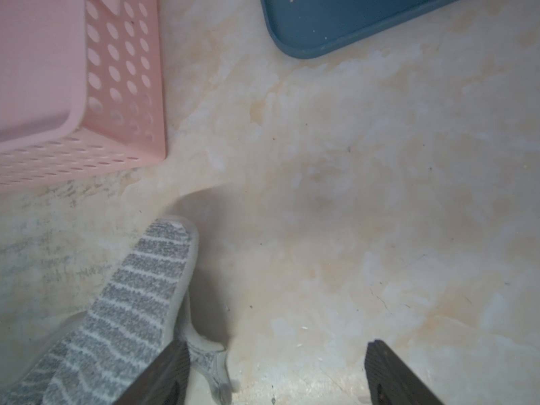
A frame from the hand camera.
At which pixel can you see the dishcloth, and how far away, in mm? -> x=132, y=305, 168 mm
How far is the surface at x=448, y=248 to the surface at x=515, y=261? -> Estimated: 39 mm.
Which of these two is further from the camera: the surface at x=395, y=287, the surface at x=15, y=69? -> The surface at x=15, y=69 is the more distant one.
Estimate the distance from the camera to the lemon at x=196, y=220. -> I can't spot any lemon.
